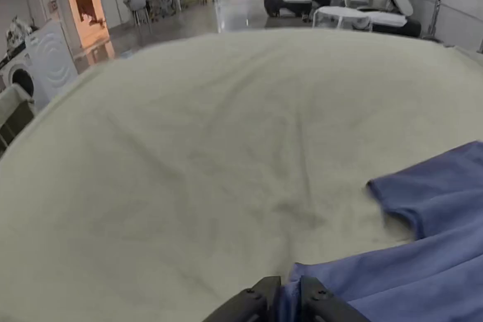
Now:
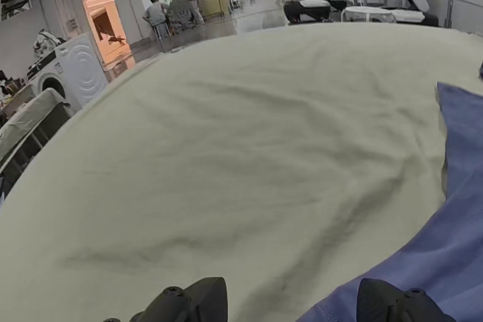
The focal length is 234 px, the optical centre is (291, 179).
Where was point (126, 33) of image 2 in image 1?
[106, 16]
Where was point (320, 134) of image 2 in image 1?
[174, 232]
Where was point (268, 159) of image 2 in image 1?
[121, 259]
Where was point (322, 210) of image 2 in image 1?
out of view
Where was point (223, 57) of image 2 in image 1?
[152, 79]
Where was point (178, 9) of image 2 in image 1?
out of view
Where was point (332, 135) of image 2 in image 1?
[185, 236]
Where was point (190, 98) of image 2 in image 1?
[97, 144]
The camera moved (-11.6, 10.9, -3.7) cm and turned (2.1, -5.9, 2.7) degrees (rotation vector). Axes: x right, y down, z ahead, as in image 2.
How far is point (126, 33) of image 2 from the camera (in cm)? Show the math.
In image 1: (106, 16)
Lens distortion: too large to triangulate
Estimated depth ≈ 477.7 cm
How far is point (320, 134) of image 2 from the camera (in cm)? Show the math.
In image 1: (174, 232)
Lens distortion: too large to triangulate
Estimated depth ≈ 24.4 cm
